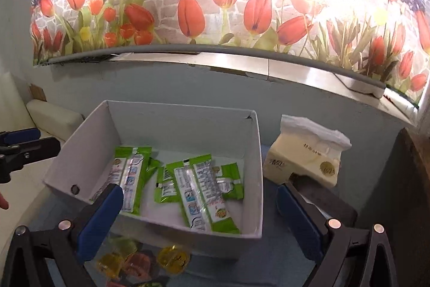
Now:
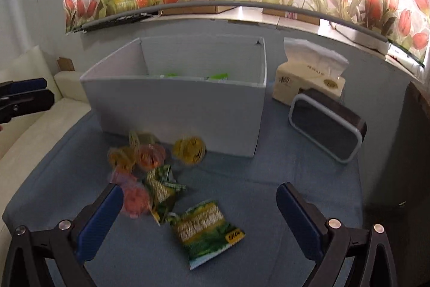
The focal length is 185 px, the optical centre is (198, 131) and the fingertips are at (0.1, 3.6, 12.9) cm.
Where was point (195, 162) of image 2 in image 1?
[181, 270]
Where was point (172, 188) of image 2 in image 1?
out of view
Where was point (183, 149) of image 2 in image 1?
[168, 264]
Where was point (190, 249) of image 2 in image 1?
out of view
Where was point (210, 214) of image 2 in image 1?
out of view
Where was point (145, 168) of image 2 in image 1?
[132, 277]
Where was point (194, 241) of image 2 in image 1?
out of view
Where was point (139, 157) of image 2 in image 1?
[125, 268]
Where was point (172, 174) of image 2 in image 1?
out of view
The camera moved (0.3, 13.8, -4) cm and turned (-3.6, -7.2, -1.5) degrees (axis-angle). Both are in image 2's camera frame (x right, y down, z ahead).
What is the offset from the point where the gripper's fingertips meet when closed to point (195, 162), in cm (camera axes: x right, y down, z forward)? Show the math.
Match in image 1: (181, 270)
Lens distortion: too large to triangulate
Depth ≈ 25.9 cm
Right of the camera = (x - centre x) × depth / focal length = (195 - 198) × 25.9 / 185 = -0.4 cm
Down from the camera = (y - centre y) × depth / focal length = (162 - 131) × 25.9 / 185 = 4.3 cm
From the fingertips = (right, down, depth) - fingertips = (-0.4, 4.3, 25.9) - (0.1, 3.6, 12.9) = (-0.5, 0.7, 13.0) cm
Is that point where the fingertips would close? no
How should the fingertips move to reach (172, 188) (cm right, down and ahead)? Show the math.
Match in image 1: out of view, so can't triangulate
Depth ≈ 20.2 cm
Right of the camera ≈ -2.9 cm
Down from the camera ≈ 6.5 cm
From the fingertips = (right, down, depth) - fingertips = (-2.9, 6.5, 20.2) - (0.1, 3.6, 12.9) = (-3.0, 2.9, 7.3) cm
Is that point where the fingertips would close? no
